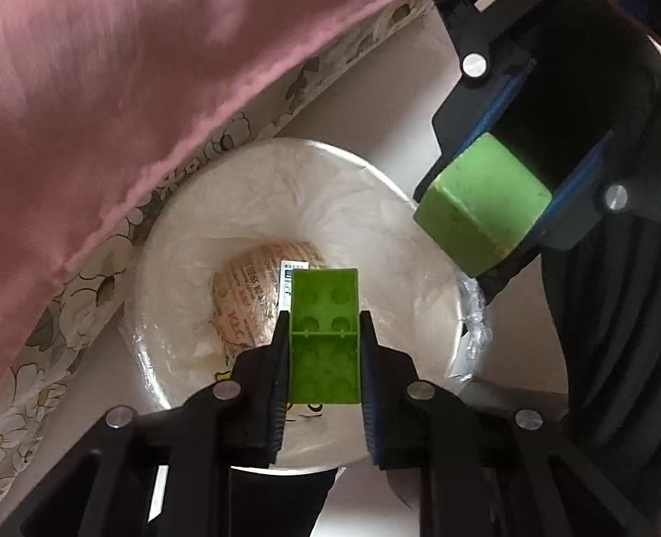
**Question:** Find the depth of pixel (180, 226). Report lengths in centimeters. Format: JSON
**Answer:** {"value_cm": 24}

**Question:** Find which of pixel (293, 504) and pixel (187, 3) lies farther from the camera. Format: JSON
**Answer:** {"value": "pixel (293, 504)"}

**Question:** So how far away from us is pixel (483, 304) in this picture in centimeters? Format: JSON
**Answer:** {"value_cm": 24}

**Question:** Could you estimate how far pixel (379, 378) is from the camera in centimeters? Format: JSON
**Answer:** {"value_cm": 9}

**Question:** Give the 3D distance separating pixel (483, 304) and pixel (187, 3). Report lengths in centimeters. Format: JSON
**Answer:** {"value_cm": 25}

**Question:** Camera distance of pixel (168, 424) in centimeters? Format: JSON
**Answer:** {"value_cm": 7}

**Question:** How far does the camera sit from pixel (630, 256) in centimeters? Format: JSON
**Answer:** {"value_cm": 18}

